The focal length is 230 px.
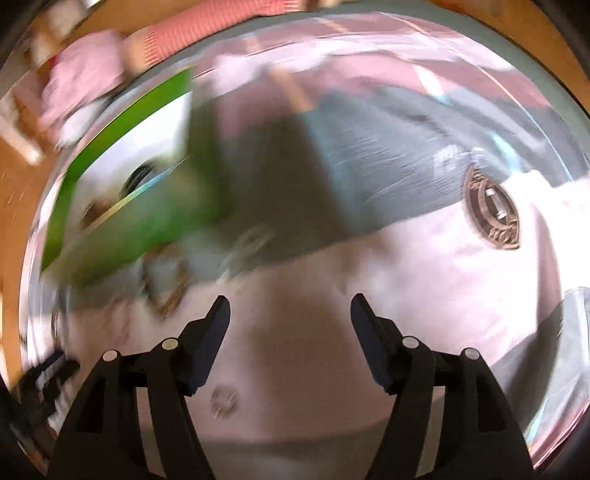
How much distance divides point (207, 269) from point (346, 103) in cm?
20.0

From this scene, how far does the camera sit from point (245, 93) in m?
0.26

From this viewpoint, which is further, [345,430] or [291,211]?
[291,211]

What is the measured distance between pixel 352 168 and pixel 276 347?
151 mm

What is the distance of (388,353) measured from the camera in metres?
0.07

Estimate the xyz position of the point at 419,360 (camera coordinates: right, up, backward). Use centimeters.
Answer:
(4.3, -4.1, -6.1)

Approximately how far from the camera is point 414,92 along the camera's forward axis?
0.18 m

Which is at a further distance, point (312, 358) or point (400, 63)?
point (400, 63)

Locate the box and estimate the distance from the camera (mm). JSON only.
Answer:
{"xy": [140, 218], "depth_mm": 147}

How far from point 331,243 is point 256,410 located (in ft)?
0.44

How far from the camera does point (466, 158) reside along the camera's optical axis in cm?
14.3

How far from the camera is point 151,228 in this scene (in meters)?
0.16

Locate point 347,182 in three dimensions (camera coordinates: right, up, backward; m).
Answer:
(0.045, 0.047, -0.176)

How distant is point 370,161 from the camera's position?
0.585 ft

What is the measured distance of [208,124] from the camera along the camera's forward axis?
21.2 cm

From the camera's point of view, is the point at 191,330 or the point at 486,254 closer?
the point at 191,330

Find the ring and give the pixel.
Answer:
(223,401)

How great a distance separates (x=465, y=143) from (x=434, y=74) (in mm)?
133

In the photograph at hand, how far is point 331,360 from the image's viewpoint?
132 millimetres
